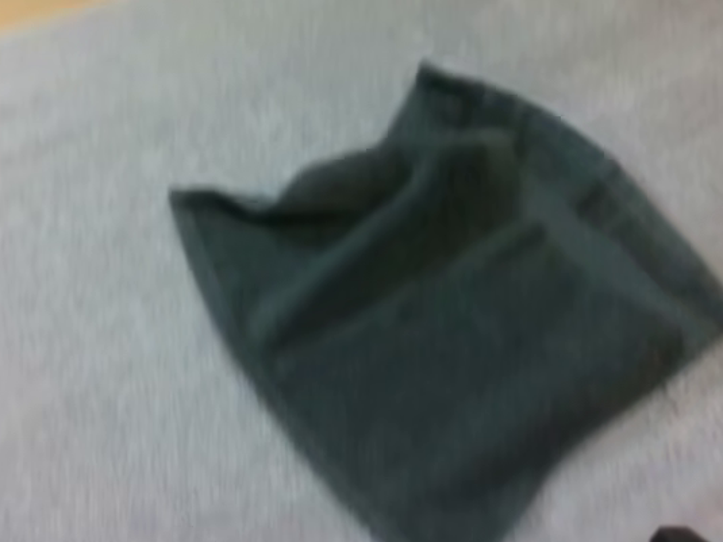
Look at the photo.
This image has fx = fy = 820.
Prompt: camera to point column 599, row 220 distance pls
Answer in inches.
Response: 18.8 in

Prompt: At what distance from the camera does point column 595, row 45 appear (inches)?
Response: 22.3 in

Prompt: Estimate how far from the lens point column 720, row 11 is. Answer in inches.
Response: 23.4 in

